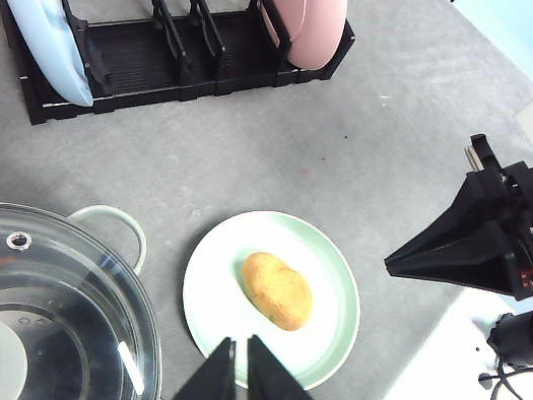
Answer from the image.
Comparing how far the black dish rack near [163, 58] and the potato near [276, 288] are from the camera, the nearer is the potato.
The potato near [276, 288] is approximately 5.6 cm in width.
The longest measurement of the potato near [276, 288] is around 9.0 cm.
